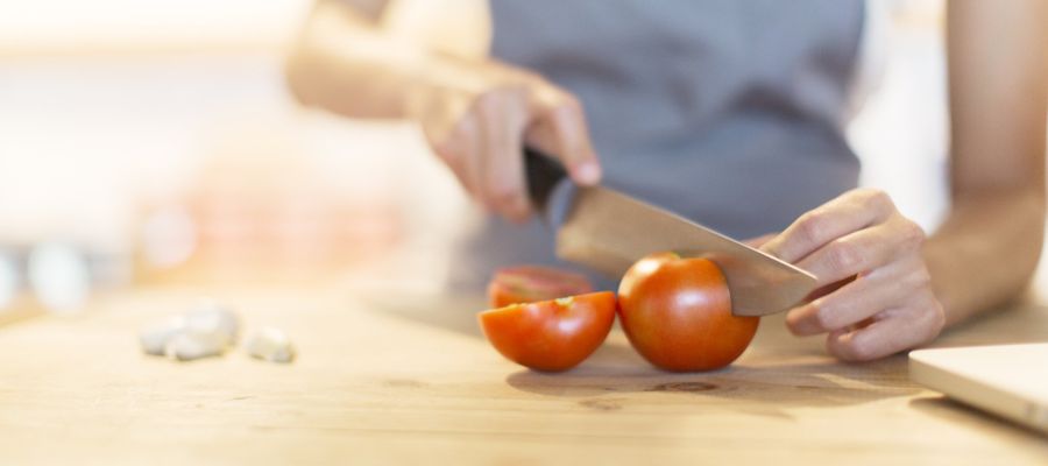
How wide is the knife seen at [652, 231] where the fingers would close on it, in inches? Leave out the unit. 1.9
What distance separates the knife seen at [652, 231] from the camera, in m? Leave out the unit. 0.867
